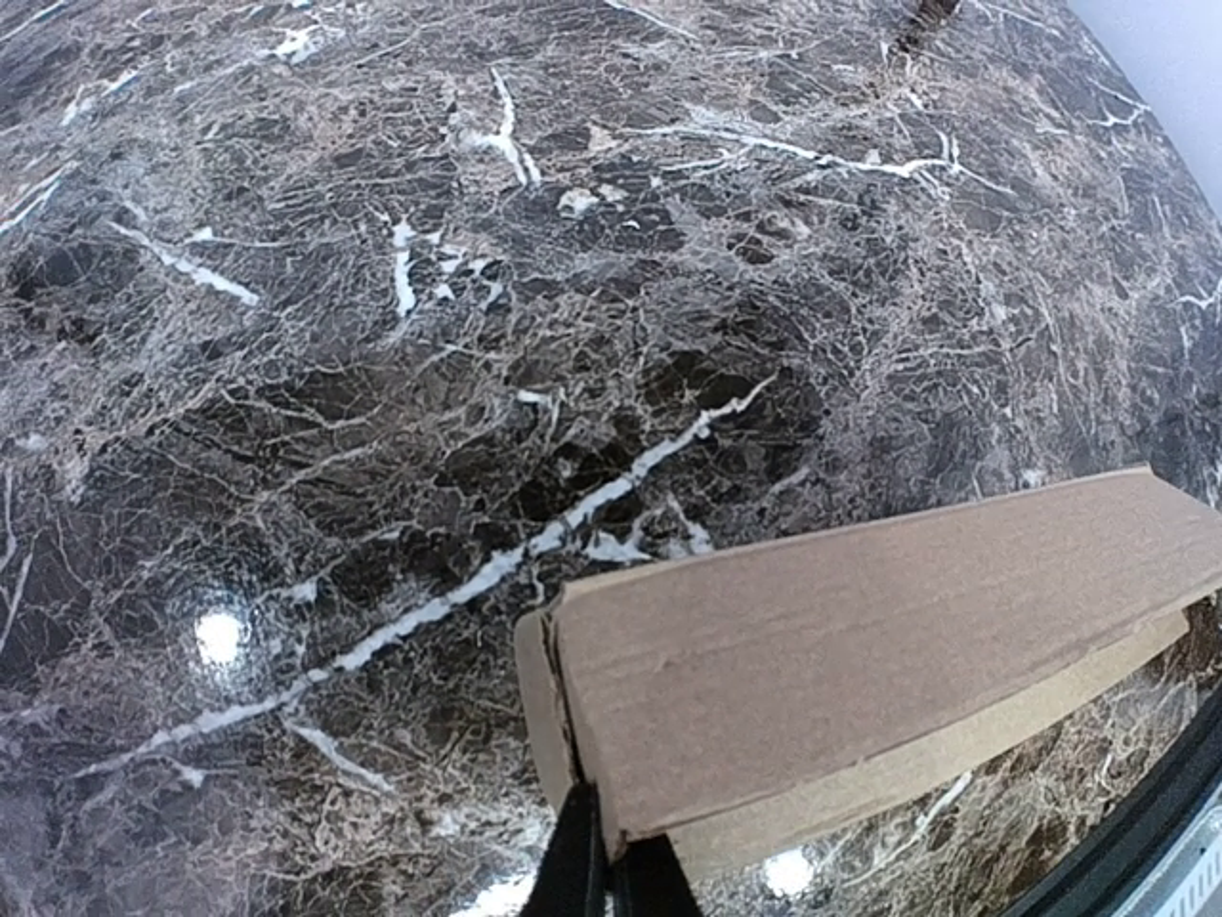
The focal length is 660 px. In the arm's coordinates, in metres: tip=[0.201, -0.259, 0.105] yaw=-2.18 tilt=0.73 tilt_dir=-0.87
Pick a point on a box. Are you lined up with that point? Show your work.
Box: pixel (753, 698)
Going straight down, the gripper lands at: (537, 733)
Offset right in the picture ≈ 0.021 m
Offset up in the picture ≈ 0.017 m
Picture right, in the arm's axes = (cos(yaw), sin(yaw)) = (cos(-2.18), sin(-2.18)) = (-0.572, -0.820)
Picture up, in the arm's axes = (-sin(yaw), cos(yaw)) = (0.820, -0.572)
Move = offset right × picture right + offset up × picture up = 0.021 × (-0.572, -0.820) + 0.017 × (0.820, -0.572) = (0.002, -0.027) m
Target = tip + move = (0.201, -0.259) + (0.002, -0.027) = (0.203, -0.286) m
Length of the move = √(0.002² + (-0.027)²) = 0.027 m
Lined up (within 0.02 m)? 0.027 ≥ 0.02, so no
